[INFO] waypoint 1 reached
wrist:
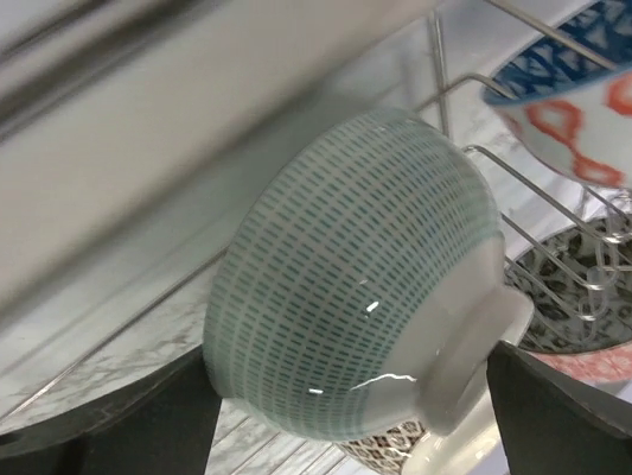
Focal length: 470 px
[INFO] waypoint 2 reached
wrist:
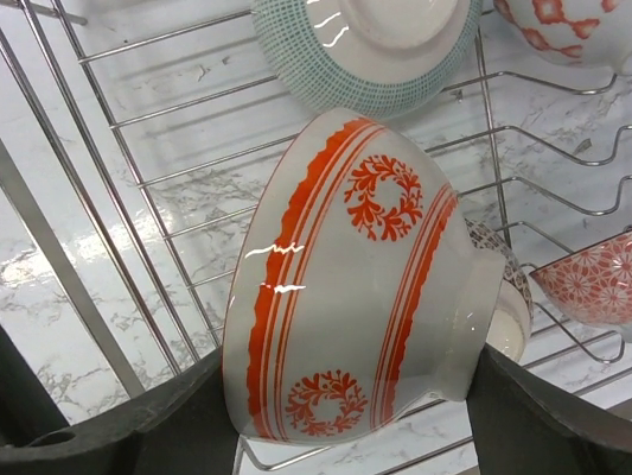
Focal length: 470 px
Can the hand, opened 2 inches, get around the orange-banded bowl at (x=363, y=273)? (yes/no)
No.
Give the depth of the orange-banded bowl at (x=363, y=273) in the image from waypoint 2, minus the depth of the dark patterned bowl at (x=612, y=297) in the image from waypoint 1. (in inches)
-5.7 inches.
